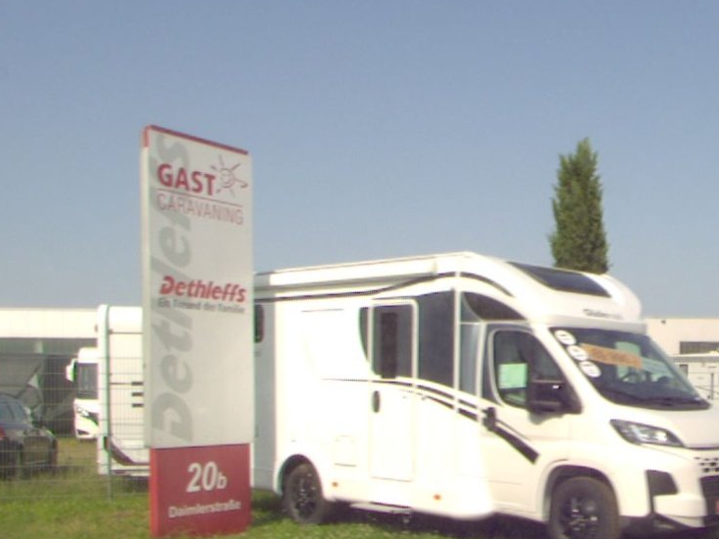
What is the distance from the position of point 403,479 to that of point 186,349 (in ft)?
8.38

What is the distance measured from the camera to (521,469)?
28.2ft

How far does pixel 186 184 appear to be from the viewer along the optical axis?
10546mm

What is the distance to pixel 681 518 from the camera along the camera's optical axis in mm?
7552

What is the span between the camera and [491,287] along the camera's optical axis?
897 centimetres

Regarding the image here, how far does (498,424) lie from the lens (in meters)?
8.78

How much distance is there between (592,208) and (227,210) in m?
5.55

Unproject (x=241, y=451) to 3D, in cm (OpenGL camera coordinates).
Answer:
(-125, -190, -1075)

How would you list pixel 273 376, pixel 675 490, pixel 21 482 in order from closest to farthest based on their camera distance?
1. pixel 675 490
2. pixel 273 376
3. pixel 21 482

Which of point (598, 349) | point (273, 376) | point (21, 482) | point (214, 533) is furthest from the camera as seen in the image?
point (21, 482)

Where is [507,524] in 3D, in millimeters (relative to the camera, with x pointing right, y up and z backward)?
(1611, -2708, -10465)

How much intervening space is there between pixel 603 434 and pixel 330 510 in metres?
3.78

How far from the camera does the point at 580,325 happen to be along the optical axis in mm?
8918

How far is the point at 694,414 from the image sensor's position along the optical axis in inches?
326

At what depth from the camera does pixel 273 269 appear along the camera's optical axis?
11550 mm

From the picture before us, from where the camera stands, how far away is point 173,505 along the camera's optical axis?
10.1 metres

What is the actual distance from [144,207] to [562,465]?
4.80 meters

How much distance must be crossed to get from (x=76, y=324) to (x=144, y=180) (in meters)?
68.0

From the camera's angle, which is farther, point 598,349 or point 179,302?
point 179,302

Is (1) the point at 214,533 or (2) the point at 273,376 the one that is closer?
(1) the point at 214,533

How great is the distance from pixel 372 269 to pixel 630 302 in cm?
267

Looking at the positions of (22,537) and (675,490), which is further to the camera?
(22,537)

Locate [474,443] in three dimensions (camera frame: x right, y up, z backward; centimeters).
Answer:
(106, -155, -898)
